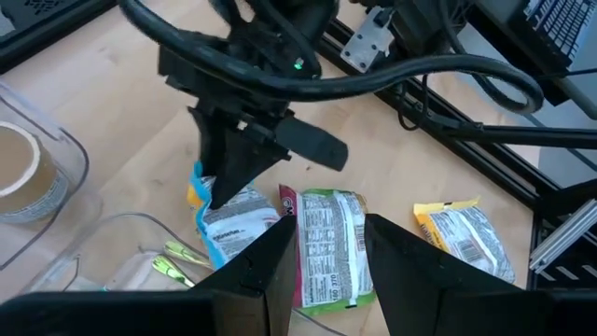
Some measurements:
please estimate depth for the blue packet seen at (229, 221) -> Depth: 0.251 metres.
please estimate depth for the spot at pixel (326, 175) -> Depth: 0.409 metres.
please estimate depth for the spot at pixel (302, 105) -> Depth: 0.440 metres.
